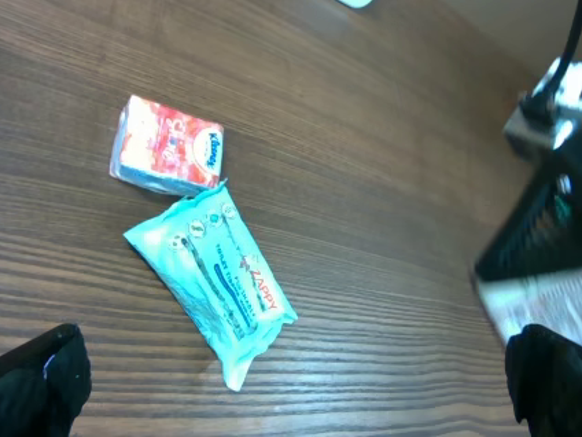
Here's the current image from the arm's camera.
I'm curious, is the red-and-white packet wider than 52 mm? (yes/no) Yes.
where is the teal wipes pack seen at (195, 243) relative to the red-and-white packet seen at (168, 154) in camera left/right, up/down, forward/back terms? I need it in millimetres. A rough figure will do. 21 mm right, 59 mm down, 11 mm back.
